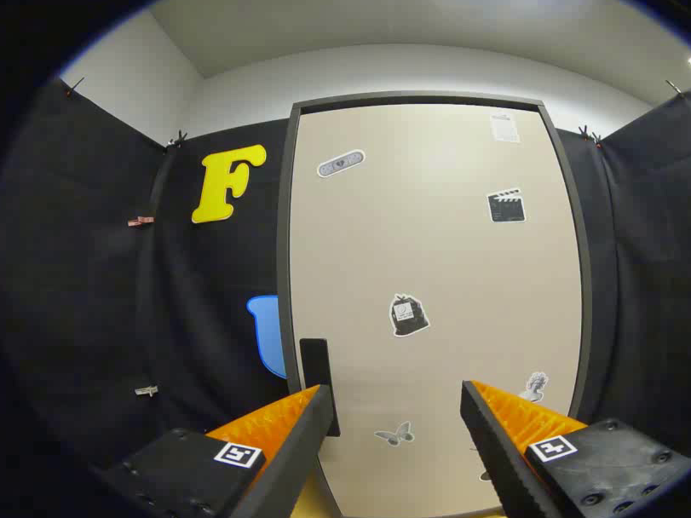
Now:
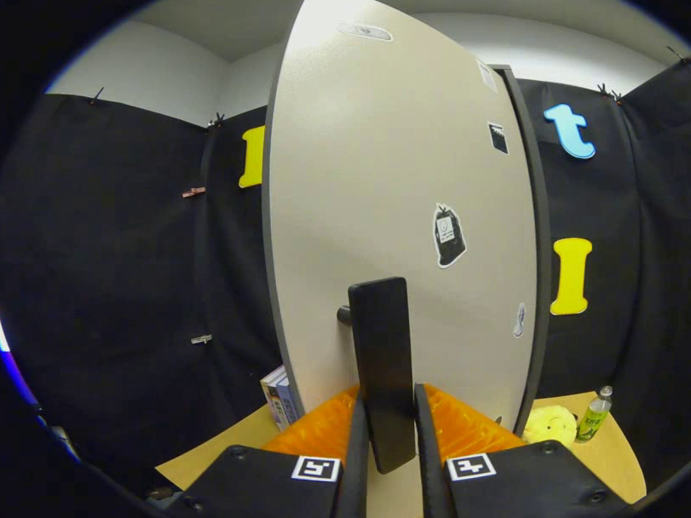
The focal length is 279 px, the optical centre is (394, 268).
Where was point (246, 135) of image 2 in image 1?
[206, 160]
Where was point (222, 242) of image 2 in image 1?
[168, 283]
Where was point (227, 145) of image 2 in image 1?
[184, 170]
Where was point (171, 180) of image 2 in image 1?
[120, 203]
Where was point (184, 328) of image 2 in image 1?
[126, 377]
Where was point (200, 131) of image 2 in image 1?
[158, 150]
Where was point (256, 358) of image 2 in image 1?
[206, 413]
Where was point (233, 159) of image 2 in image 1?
[189, 188]
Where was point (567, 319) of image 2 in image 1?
hidden
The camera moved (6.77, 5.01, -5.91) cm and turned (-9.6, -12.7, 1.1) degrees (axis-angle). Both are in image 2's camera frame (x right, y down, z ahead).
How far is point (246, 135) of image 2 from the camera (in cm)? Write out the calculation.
Same point in image 1: (206, 160)
Lens distortion: too large to triangulate
Depth: about 83.8 cm
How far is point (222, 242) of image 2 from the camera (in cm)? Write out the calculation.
Same point in image 1: (168, 283)
Lens distortion: too large to triangulate
Depth: about 86.4 cm
